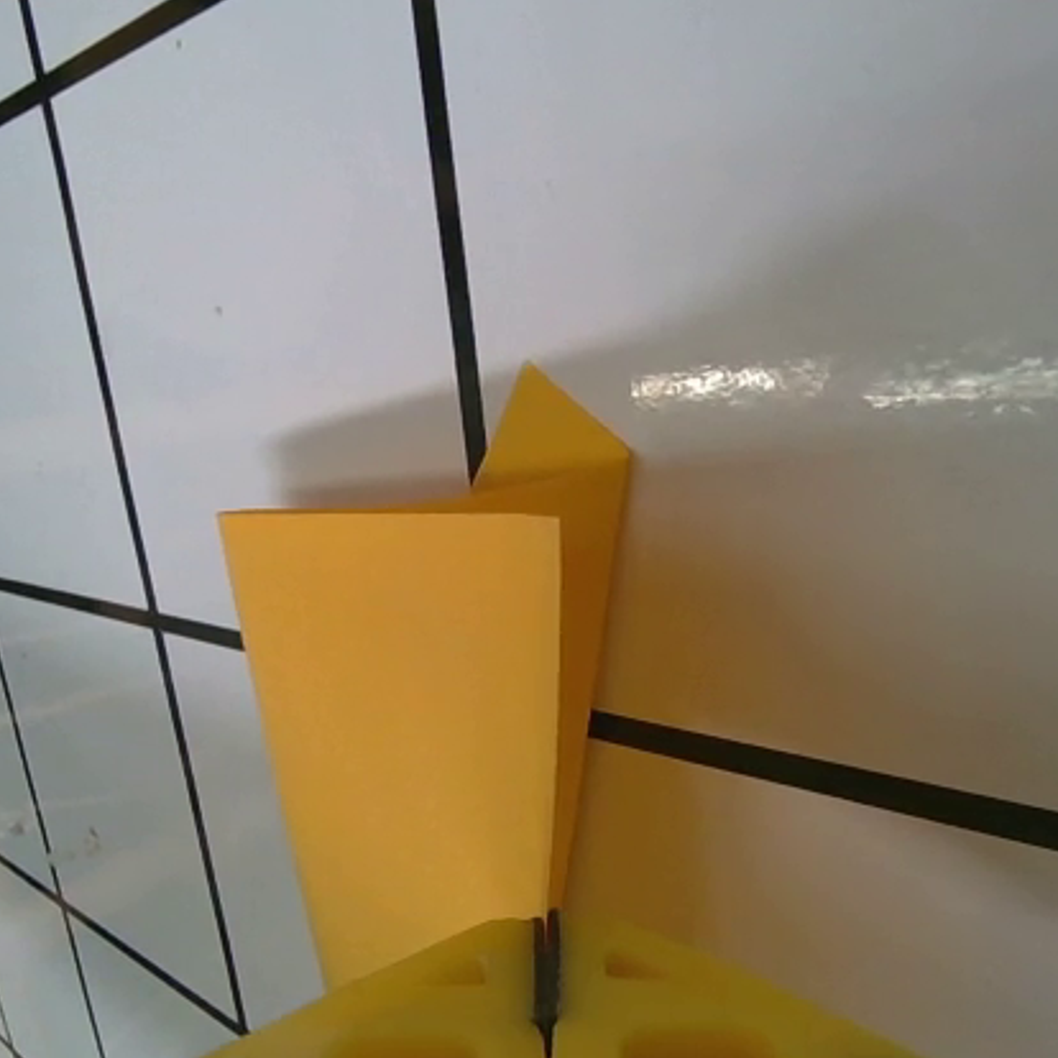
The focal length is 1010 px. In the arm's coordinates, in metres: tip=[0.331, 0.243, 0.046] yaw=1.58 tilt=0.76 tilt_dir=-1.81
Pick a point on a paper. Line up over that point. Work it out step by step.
Paper: at (420, 640)
Spot straight below the gripper: (746, 832)
Error right in the picture ≈ -0.048 m
Error up in the picture ≈ 0.014 m
Picture right, in the arm's axes = (cos(yaw), sin(yaw)) = (cos(1.58), sin(1.58)) = (-0.009, 1.000)
Picture up, in the arm's axes = (-sin(yaw), cos(yaw)) = (-1.000, -0.009)
Move = error right * picture right + error up * picture up = -0.048 * (-0.009, 1.000) + 0.014 * (-1.000, -0.009) = (-0.014, -0.048) m
Target = tip + move = (0.331, 0.243) + (-0.014, -0.048) = (0.317, 0.195) m
Distance to move = sqrt((-0.014)^2 + (-0.048)^2) = 0.050 m
Lined up to begin with (within 0.02 m)? 0.050 >= 0.02, so no
